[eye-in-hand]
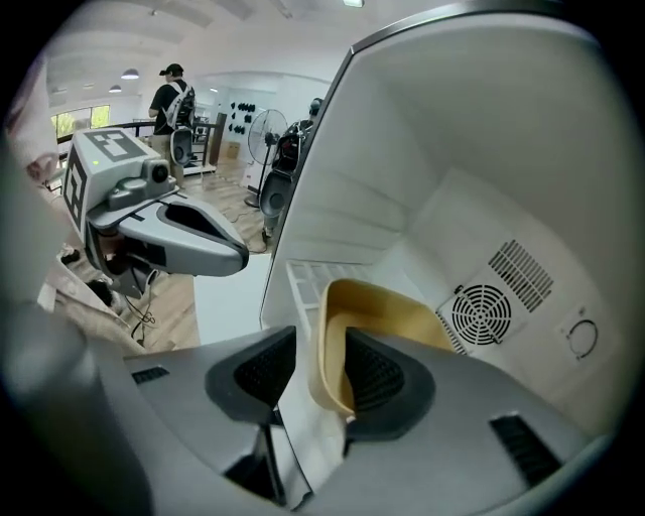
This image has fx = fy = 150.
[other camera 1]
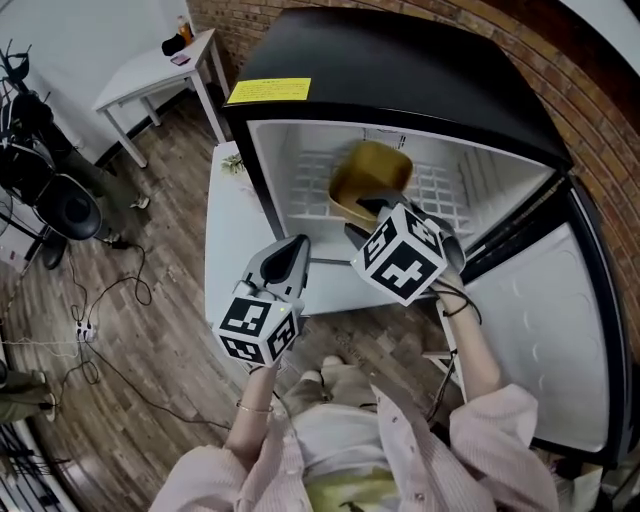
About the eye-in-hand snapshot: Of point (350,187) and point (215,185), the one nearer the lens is point (350,187).
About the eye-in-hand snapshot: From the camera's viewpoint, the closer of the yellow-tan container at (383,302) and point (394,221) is the yellow-tan container at (383,302).
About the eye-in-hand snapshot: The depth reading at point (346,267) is 0.251 meters.
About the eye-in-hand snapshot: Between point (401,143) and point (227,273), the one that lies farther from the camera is point (401,143).
